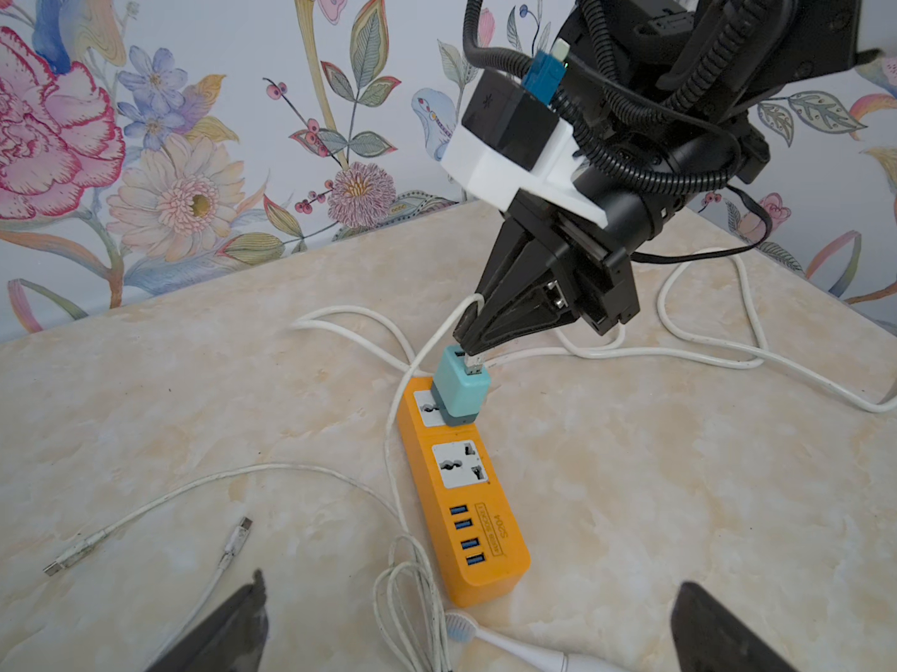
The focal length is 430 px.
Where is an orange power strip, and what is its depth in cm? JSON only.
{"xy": [479, 544], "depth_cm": 26.4}
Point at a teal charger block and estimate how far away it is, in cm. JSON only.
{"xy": [458, 389], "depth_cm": 29.7}
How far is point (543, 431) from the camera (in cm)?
36.6
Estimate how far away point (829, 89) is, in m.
0.496
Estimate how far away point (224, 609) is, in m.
0.085
